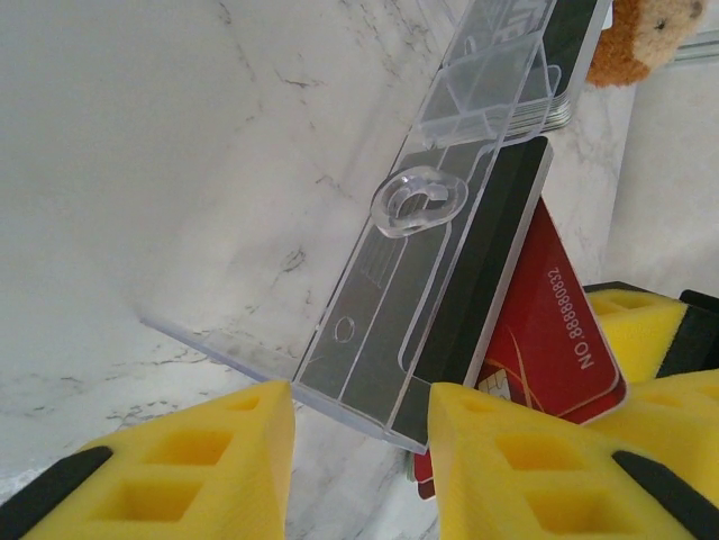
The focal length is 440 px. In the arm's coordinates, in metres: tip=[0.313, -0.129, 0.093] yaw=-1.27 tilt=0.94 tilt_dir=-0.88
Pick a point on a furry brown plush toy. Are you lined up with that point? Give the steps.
Furry brown plush toy: at (651, 39)
Where the gripper would land if lowered straight down: (167, 324)
Error right in the picture ≈ 0.388 m
Error up in the picture ≈ 0.161 m
Picture right, in the arm's axes = (cos(yaw), sin(yaw)) = (cos(-1.27), sin(-1.27)) = (0.296, -0.955)
Picture up, in the arm's axes = (-sin(yaw), cos(yaw)) = (0.955, 0.296)
Move = error right * picture right + error up * picture up = 0.388 * (0.296, -0.955) + 0.161 * (0.955, 0.296) = (0.269, -0.323) m
Goal = tip + move = (0.313, -0.129) + (0.269, -0.323) = (0.582, -0.452) m
Distance to move = sqrt(0.269^2 + (-0.323)^2) = 0.420 m
Lined up (within 0.02 m)? 0.420 >= 0.02, so no
